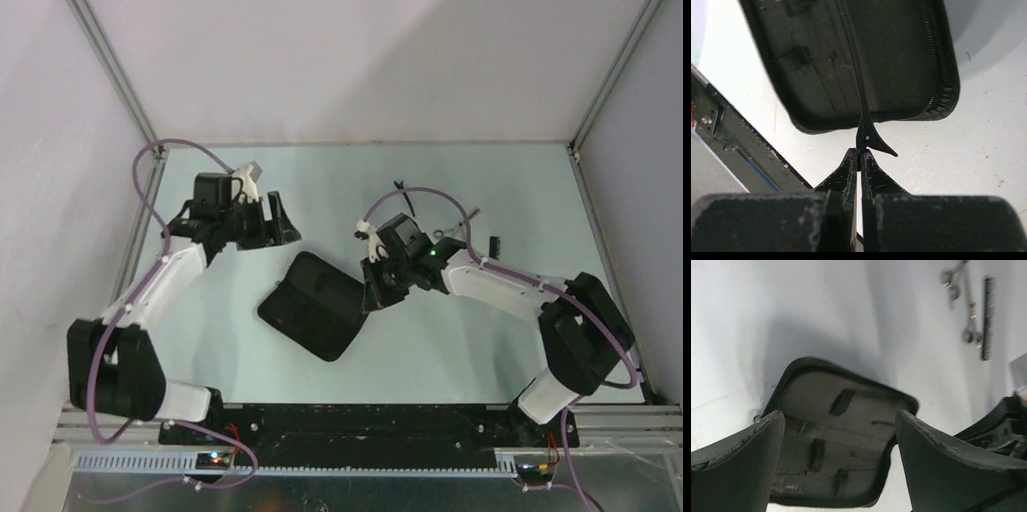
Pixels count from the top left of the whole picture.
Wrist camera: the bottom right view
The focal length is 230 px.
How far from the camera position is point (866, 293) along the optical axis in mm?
333

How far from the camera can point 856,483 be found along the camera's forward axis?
338 millimetres

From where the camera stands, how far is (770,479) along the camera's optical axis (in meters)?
0.116

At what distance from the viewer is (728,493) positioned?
7.3 cm

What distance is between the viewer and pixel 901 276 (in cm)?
36.6

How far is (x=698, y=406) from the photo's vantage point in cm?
22.8

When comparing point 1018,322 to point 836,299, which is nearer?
point 836,299

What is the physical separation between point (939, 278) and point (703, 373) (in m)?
0.405

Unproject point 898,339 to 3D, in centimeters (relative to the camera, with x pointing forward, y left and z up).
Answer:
(37.4, -6.3, 7.7)

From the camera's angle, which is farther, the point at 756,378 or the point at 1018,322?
the point at 1018,322

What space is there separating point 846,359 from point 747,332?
0.134m

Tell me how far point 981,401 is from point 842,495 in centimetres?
38.1

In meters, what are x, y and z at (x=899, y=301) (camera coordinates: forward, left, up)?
(0.369, -0.066, 0.136)

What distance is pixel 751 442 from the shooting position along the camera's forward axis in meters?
0.090

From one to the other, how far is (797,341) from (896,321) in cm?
16.9

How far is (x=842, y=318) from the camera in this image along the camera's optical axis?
1.029 ft
